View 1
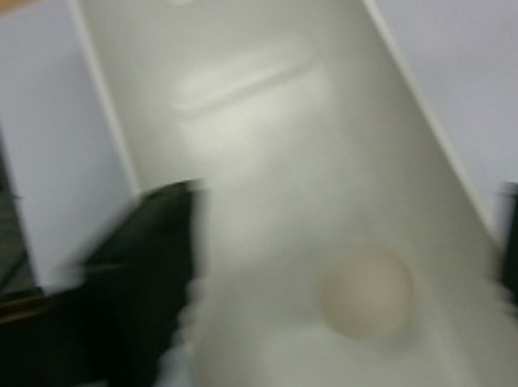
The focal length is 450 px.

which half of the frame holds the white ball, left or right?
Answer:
Right.
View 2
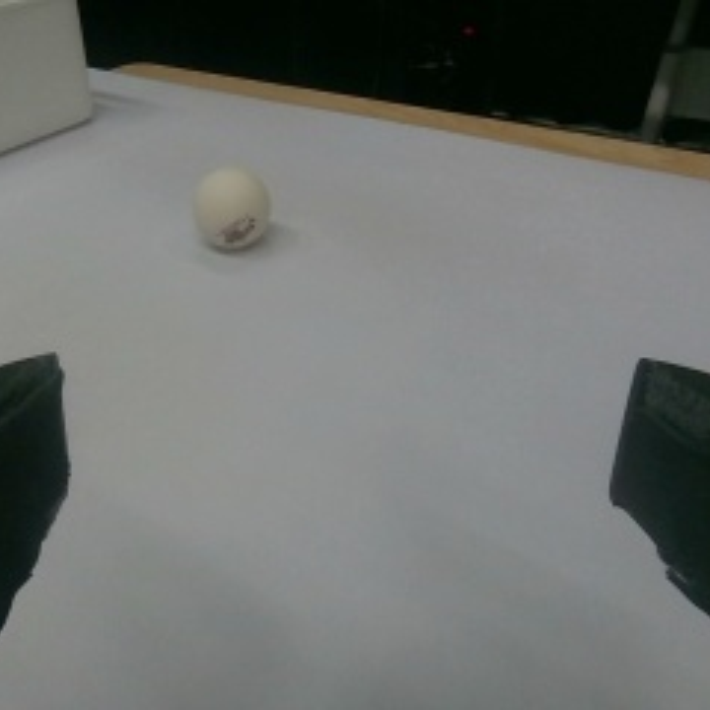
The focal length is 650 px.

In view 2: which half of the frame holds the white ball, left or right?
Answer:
Left.
